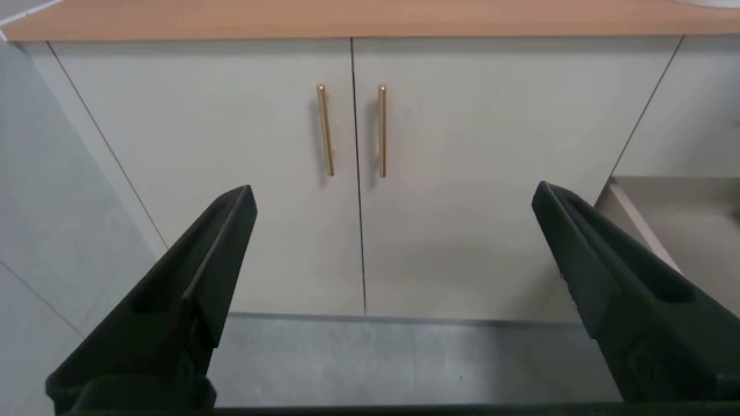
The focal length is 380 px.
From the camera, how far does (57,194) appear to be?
0.560m

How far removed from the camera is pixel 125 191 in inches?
26.33

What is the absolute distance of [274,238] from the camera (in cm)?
74.0

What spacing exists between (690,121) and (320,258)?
0.669 metres

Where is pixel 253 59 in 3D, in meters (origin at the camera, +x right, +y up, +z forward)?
(-0.157, 0.212, 0.497)

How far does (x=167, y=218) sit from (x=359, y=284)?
0.417m

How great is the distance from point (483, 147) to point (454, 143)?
46 mm

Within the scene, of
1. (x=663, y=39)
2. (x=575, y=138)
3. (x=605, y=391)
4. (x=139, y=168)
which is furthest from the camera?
(x=605, y=391)

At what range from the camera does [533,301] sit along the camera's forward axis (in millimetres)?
855

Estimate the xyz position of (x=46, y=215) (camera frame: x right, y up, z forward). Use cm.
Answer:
(-48.7, 0.1, 54.5)

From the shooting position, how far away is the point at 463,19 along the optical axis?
46.1 cm

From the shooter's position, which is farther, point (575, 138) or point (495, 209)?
point (495, 209)

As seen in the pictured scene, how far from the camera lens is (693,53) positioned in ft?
1.538

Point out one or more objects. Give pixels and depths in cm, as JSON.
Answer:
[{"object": "double cabinet doors", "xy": [352, 208], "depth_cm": 67.8}]

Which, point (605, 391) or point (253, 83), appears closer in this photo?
point (253, 83)

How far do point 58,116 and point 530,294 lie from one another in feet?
3.122

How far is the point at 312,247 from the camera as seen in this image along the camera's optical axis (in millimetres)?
756

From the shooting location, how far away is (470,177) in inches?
24.35
